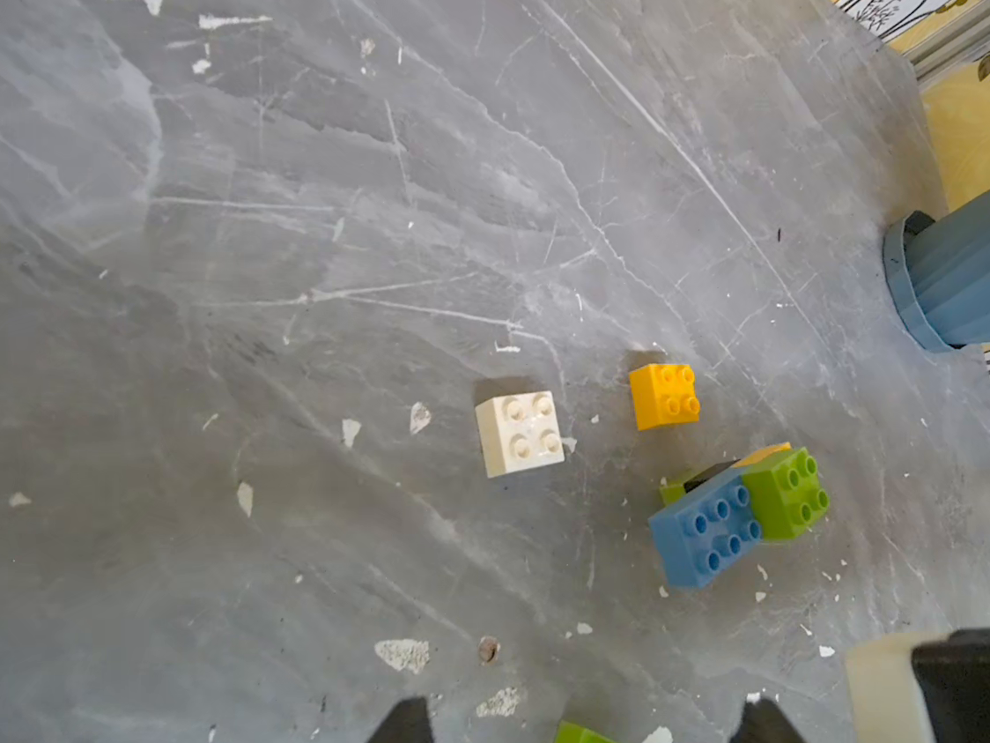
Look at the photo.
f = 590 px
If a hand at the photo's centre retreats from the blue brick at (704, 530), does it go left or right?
left
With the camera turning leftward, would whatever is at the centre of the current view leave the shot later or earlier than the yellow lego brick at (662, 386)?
later
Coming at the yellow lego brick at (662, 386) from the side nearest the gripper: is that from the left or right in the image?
left
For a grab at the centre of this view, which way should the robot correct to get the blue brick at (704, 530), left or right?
right
